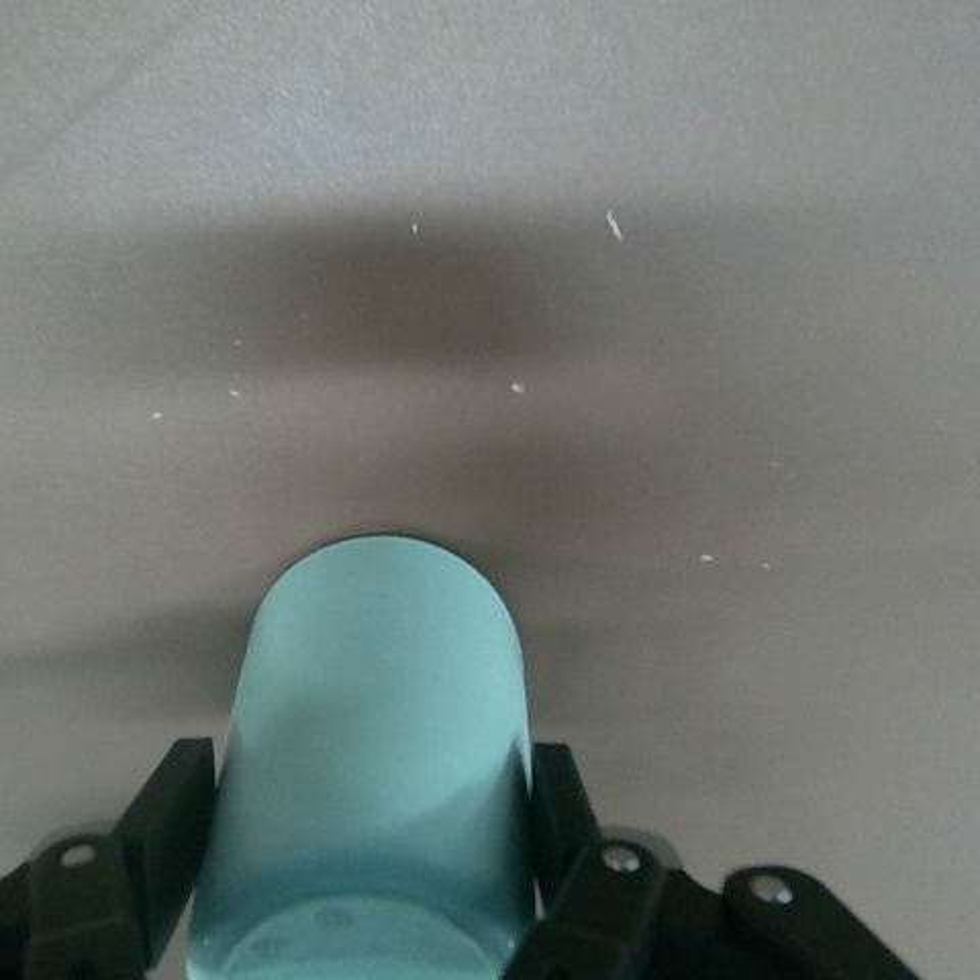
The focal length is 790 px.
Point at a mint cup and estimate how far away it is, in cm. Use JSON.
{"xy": [368, 846], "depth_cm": 11.7}
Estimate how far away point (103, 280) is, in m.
0.16
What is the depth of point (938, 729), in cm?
20.7
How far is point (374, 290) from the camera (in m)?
0.16
